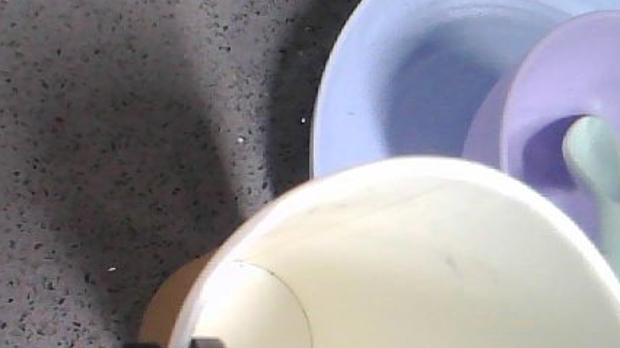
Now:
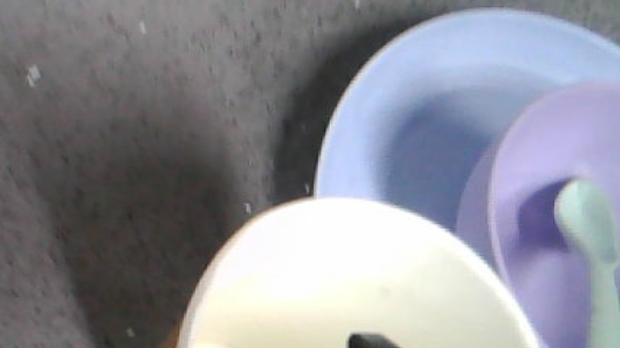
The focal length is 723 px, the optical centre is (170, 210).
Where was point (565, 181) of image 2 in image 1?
[574, 117]
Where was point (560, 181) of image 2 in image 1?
[569, 117]
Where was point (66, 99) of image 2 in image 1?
[44, 19]
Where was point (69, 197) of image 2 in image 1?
[47, 125]
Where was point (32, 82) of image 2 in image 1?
[8, 0]
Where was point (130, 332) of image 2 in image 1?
[111, 268]
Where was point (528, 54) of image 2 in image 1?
out of view
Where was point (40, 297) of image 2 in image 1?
[15, 232]
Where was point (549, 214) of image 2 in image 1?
[557, 151]
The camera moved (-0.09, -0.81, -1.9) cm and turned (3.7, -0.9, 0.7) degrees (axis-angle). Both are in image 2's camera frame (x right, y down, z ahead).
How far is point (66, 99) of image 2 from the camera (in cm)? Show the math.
Same point in image 1: (44, 19)
Lens distortion: small
Without the rotation = (44, 19) rotated by (-3.7, 0.9, -0.7) degrees = (55, 70)
Parallax in y = 70 - 99 = -29 px
Pixels from centre = 70 - 210 = -140 px
Depth = (focal length * move down - pixels from centre * move ahead) / parallax = (723 * (-0.81) - (-140) * (-1.9)) / (-29) = (-585.63 - 266) / (-29) = -851.63 / (-29) = 29.4 cm
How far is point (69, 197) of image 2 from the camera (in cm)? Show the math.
Same point in image 1: (47, 125)
Lens distortion: small
Without the rotation = (47, 125) rotated by (-3.7, 0.9, -0.7) degrees = (59, 174)
Parallax in y = 174 - 197 = -23 px
Pixels from centre = 174 - 210 = -36 px
Depth = (focal length * move down - pixels from centre * move ahead) / parallax = (723 * (-0.81) - (-36) * (-1.9)) / (-23) = (-585.63 - 68.4) / (-23) = -654.03 / (-23) = 28.4 cm
